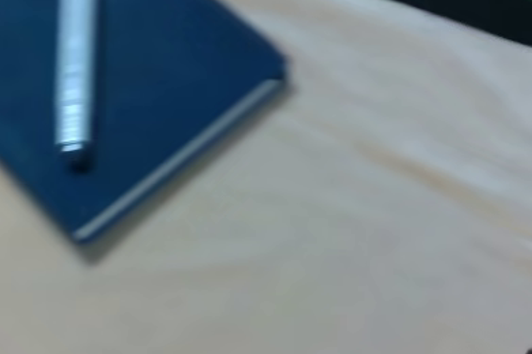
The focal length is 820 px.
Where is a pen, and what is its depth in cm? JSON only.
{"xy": [76, 18], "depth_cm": 44.9}
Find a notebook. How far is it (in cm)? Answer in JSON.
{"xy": [185, 70], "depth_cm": 44.2}
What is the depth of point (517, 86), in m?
0.439
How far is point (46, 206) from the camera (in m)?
0.410
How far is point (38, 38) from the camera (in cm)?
45.8
